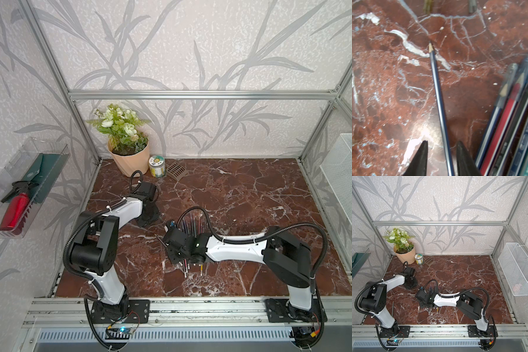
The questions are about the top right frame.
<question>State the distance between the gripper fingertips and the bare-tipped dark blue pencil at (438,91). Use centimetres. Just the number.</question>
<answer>5.7</answer>
